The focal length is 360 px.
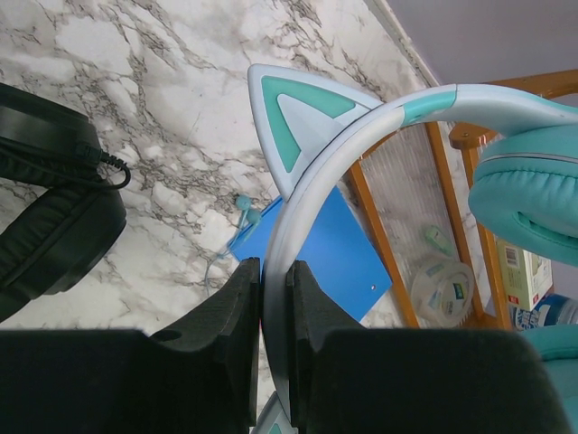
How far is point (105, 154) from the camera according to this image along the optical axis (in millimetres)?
263

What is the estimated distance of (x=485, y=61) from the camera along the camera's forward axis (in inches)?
18.95

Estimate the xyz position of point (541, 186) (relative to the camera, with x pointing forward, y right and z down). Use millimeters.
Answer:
(133, 95, -13)

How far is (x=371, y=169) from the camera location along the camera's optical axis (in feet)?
1.658

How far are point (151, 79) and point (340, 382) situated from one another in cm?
35.6

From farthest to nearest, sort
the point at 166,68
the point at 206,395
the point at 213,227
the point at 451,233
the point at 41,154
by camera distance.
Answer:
the point at 451,233 > the point at 213,227 > the point at 166,68 > the point at 41,154 > the point at 206,395

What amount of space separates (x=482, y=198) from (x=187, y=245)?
294 millimetres

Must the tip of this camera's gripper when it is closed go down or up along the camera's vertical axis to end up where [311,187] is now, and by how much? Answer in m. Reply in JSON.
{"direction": "up", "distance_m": 0.031}

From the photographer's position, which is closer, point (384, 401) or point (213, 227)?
point (384, 401)

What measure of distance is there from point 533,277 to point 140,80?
48.9cm

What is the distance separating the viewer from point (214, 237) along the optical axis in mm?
390

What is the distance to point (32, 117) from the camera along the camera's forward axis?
208 mm

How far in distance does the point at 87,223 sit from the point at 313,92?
0.594 feet

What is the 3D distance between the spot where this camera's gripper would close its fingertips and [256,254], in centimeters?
27.2

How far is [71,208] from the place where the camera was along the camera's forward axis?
0.746ft

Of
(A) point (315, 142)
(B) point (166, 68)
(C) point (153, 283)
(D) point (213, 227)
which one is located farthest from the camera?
(D) point (213, 227)

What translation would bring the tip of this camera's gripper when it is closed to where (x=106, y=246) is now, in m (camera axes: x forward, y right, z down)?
(0.101, -0.125, -0.001)

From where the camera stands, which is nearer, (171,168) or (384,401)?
(384,401)

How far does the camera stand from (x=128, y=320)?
0.354 meters

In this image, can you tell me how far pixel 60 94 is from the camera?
0.291 meters

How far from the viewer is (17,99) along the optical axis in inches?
8.12

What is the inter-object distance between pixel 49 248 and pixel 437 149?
20.83 inches

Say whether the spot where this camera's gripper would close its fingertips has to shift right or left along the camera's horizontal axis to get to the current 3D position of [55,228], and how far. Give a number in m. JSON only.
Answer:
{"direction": "left", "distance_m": 0.142}

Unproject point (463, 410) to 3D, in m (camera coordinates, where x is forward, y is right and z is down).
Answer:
(0.030, 0.015, 0.016)

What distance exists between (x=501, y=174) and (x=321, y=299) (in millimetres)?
104

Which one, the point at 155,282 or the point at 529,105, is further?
the point at 155,282

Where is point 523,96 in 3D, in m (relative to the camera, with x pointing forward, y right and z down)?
(0.139, 0.092, -0.049)
